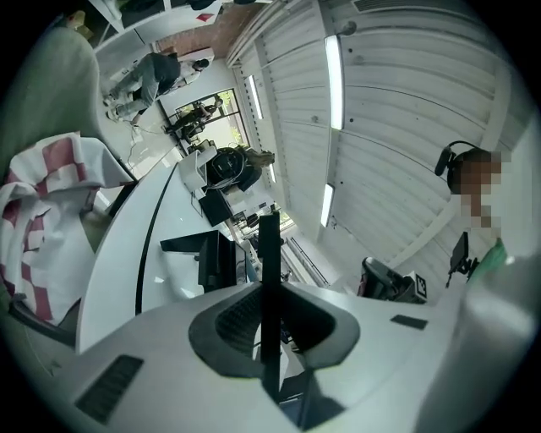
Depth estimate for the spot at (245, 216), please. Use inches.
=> Close to 251.2 inches.
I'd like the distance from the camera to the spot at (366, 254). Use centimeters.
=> Estimated at 257.4 centimeters.
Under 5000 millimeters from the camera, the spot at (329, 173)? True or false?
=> true
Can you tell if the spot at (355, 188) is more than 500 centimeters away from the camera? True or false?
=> false
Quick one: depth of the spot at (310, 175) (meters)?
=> Looks like 3.285 meters.
